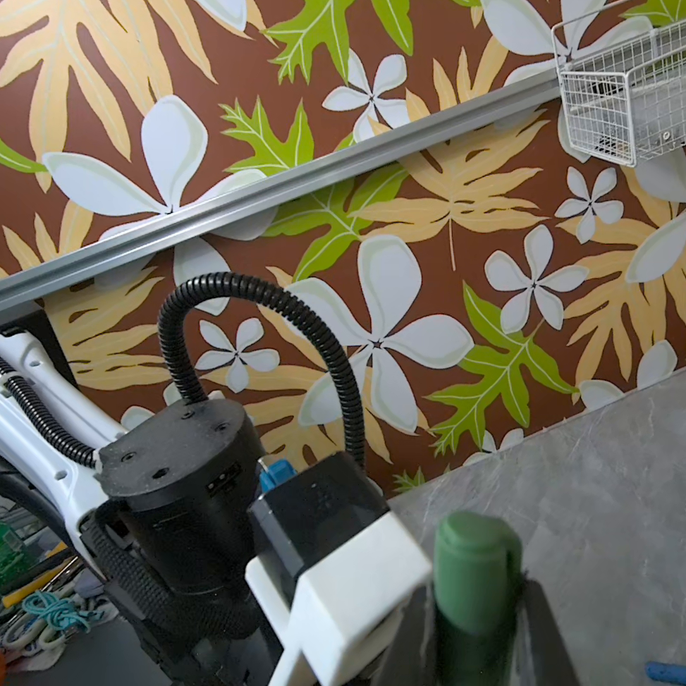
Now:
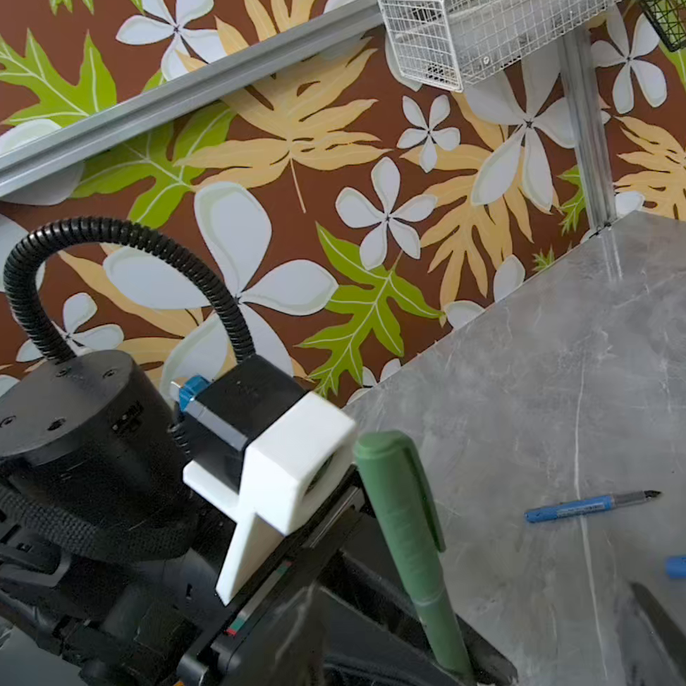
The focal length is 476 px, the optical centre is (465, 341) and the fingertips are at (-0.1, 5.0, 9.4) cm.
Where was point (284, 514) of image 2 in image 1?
[327, 667]
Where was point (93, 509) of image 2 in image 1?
[176, 564]
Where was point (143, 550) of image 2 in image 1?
[208, 624]
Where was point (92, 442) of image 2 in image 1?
[187, 497]
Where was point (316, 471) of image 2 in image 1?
[370, 628]
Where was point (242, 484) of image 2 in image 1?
[293, 610]
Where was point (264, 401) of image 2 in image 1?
[334, 516]
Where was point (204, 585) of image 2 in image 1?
[259, 679]
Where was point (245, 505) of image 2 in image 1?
[293, 635]
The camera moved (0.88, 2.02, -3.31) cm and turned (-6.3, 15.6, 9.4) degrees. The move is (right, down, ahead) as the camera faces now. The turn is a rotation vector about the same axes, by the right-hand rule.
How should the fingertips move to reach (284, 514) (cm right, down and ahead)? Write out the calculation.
Same point in image 1: (327, 667)
Lens distortion: small
Without the rotation = (327, 667) rotated by (6.3, -15.6, -9.4) degrees = (244, 653)
Shift in y = 653 − 514 = 139 px
Pixels from centre = 653 − 341 = 312 px
Depth = (focal length × move down − pixels from centre × move ahead) ÷ shift = (476 × 2.02 − 312 × (-3.31)) ÷ 139 = (961.52 − (-1032.72)) ÷ 139 = 1994.24 ÷ 139 = 14.3 cm
Right of the camera ≈ -5.5 cm
Down from the camera ≈ 4.9 cm
From the fingertips = (right, down, depth) − fingertips = (-5.5, 4.9, 14.3) − (-0.1, 5.0, 9.4) = (-5.4, -0.1, 4.9) cm
Between the fingers? no
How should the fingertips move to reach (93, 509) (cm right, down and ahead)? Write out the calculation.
Same point in image 1: (176, 564)
Lens distortion: small
Without the rotation = (176, 564) rotated by (6.3, -15.6, -9.4) degrees = (32, 606)
Shift in y = 606 − 509 = 97 px
Pixels from centre = 606 − 341 = 265 px
Depth = (focal length × move down − pixels from centre × move ahead) ÷ shift = (476 × 2.02 − 265 × (-3.31)) ÷ 97 = (961.52 − (-877.15)) ÷ 97 = 1838.67 ÷ 97 = 19.0 cm
Right of the camera ≈ -14.9 cm
Down from the camera ≈ 6.3 cm
From the fingertips = (right, down, depth) − fingertips = (-14.9, 6.3, 19.0) − (-0.1, 5.0, 9.4) = (-14.8, 1.3, 9.6) cm
Between the fingers? no
